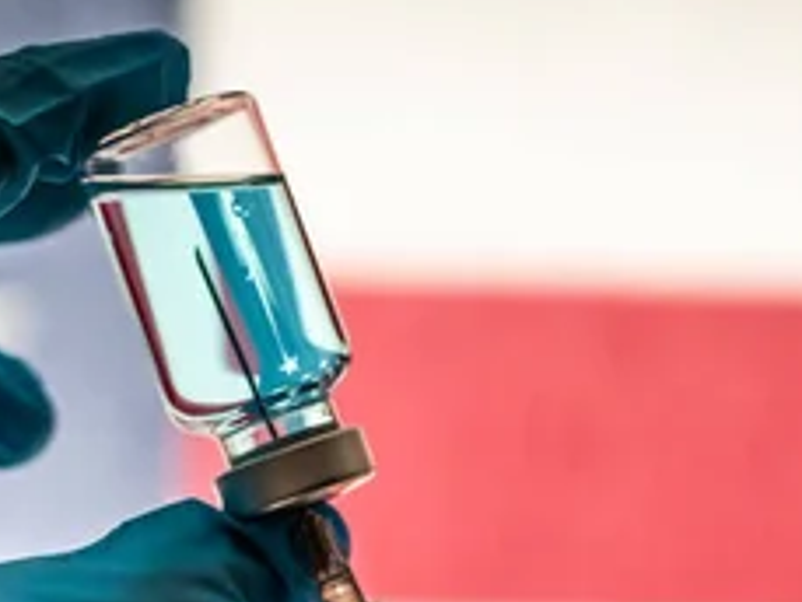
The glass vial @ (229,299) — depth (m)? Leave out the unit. 0.373
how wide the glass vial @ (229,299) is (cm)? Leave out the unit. 2.3
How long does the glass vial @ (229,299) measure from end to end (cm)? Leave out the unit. 5.1
